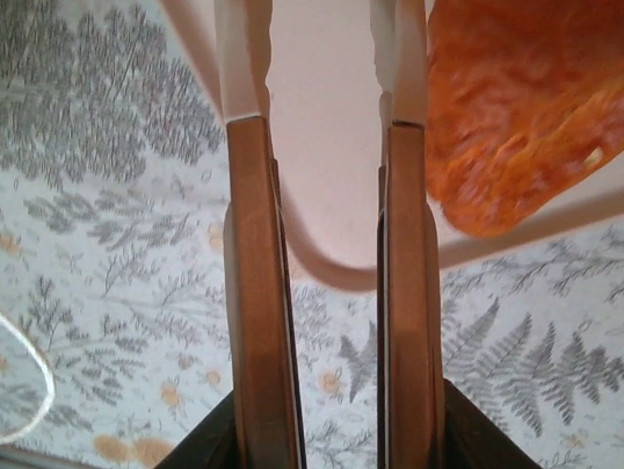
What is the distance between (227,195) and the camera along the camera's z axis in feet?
0.776

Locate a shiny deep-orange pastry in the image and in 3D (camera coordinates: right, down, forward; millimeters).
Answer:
(541,96), at (73, -44, 142)

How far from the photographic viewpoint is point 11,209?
276mm

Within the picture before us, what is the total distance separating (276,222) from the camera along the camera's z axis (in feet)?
0.257

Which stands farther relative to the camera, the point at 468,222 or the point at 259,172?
the point at 468,222

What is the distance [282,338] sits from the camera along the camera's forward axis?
74 mm

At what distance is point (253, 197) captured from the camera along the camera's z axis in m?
0.079

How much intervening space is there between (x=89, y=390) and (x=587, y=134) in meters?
0.341

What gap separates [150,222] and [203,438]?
205 millimetres

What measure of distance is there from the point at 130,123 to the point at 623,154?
0.747ft

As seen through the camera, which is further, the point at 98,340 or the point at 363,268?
the point at 98,340

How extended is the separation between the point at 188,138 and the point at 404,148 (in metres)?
0.171

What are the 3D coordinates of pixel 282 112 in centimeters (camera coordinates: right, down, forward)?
(-1.3, -5.6, 20.9)

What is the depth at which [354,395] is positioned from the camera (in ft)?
0.879

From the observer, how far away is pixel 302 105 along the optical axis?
20.6 centimetres

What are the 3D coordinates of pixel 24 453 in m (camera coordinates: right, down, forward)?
(-0.238, 0.181, 0.376)

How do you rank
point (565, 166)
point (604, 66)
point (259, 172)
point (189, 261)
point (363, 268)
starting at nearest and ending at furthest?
point (259, 172) < point (604, 66) < point (565, 166) < point (363, 268) < point (189, 261)

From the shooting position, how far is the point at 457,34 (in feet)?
0.493
